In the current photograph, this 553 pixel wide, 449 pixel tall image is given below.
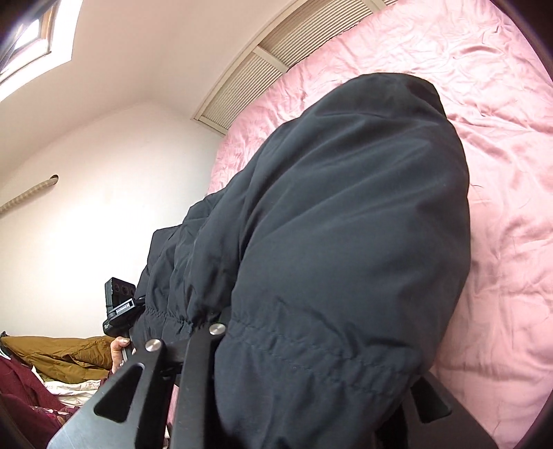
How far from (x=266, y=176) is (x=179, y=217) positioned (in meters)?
1.163

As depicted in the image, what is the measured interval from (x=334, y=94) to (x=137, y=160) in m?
1.333

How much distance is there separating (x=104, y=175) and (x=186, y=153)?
1.832 ft

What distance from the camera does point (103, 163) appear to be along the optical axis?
0.899m

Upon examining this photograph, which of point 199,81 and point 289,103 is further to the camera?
point 199,81

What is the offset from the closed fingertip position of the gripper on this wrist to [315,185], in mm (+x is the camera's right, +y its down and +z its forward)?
(15, -56, -46)

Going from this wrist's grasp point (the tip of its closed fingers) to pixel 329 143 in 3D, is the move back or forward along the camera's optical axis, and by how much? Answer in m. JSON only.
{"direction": "back", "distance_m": 0.045}

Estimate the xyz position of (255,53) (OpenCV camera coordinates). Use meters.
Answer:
(-0.103, -1.034, 0.901)

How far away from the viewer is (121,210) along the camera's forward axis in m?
0.946

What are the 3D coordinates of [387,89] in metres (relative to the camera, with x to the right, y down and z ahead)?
(0.056, -0.071, 0.077)

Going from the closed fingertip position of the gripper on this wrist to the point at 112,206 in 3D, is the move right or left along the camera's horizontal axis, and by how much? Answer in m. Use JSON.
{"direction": "left", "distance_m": 0.879}

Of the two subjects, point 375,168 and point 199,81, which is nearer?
point 375,168

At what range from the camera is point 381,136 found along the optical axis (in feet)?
0.246

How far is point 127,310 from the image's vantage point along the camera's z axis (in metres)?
0.277

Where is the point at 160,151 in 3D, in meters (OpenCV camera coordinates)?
(-0.719, -0.524, 1.151)

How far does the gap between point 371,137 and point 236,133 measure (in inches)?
45.16

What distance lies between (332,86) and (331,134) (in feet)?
1.990

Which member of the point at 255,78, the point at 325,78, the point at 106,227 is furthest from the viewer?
the point at 255,78

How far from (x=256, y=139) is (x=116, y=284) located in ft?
2.376

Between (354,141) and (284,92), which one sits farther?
(284,92)

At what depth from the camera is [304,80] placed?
68.8 centimetres

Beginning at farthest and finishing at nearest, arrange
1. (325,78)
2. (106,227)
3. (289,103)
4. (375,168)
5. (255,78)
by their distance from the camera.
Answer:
1. (255,78)
2. (106,227)
3. (289,103)
4. (325,78)
5. (375,168)

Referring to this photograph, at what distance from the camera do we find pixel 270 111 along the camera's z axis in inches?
32.39

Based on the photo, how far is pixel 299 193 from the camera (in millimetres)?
87

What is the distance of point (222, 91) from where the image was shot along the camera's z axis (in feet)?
3.826

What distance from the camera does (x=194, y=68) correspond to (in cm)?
98.5

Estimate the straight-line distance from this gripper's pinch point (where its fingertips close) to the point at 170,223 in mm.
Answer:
1131
